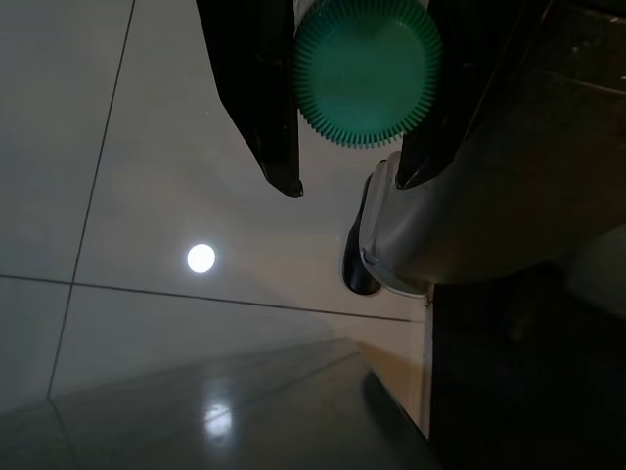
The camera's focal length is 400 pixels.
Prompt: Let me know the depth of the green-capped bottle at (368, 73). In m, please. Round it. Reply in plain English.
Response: Maybe 0.08 metres.

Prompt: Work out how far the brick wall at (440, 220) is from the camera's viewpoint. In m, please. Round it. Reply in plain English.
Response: I can't see the brick wall here.

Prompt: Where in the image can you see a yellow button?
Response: I don't see a yellow button.

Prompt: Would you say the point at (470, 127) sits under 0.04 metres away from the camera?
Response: No

